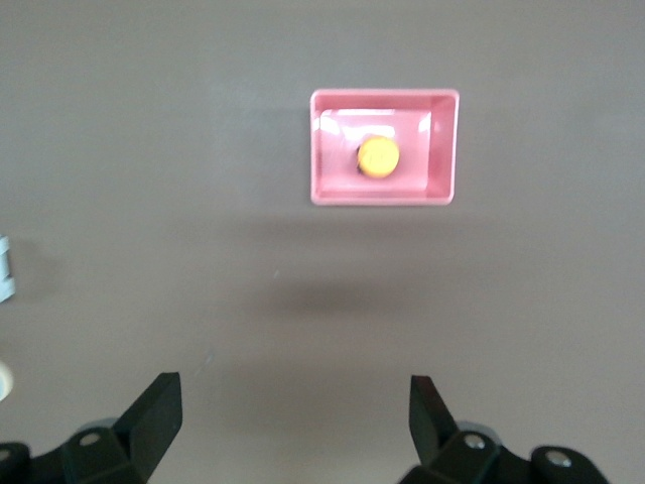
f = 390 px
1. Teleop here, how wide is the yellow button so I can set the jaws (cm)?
3.9
